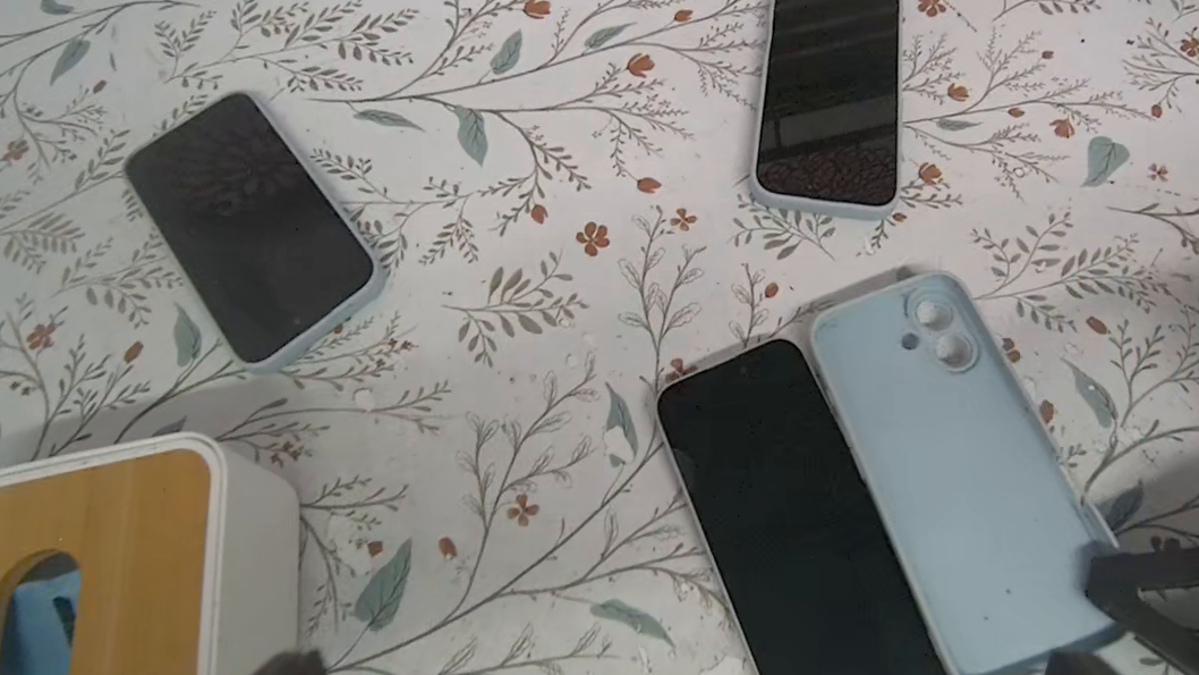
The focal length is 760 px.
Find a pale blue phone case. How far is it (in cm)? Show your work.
Position in the image: (993, 528)
Edge pixels: (881, 514), (1048, 440)
Apparent size = sqrt((1048 - 881)^2 + (514 - 440)^2) = 183 px
Actual size: about 7.7 cm
Depth = focal length * actual size / apparent size = 760 * 7.7 / 183 = 32.0 cm
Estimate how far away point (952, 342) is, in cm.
34.0
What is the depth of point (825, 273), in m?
0.361
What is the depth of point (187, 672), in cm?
23.9
